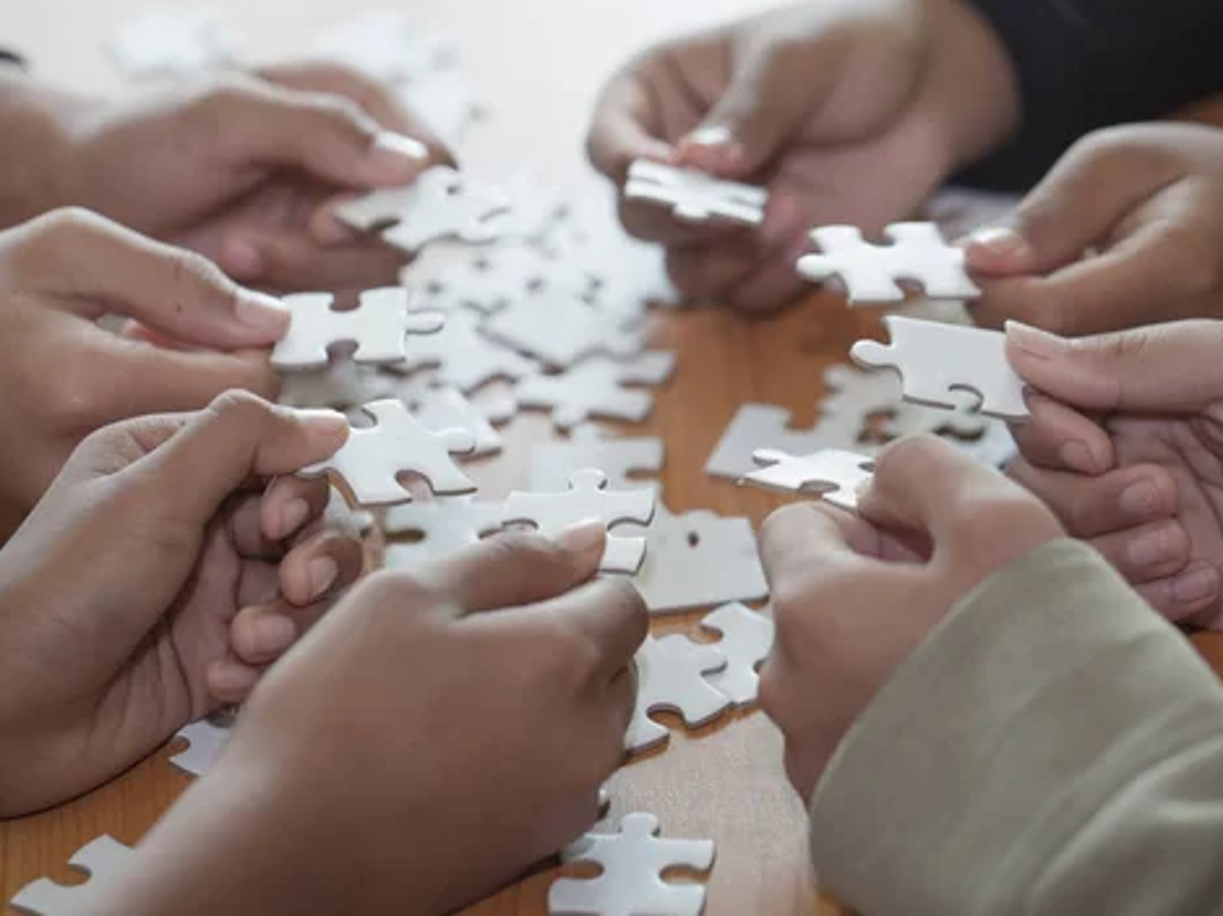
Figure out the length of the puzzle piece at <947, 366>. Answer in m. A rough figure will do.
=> 0.04 m
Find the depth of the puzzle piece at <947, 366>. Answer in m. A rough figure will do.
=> 0.60 m
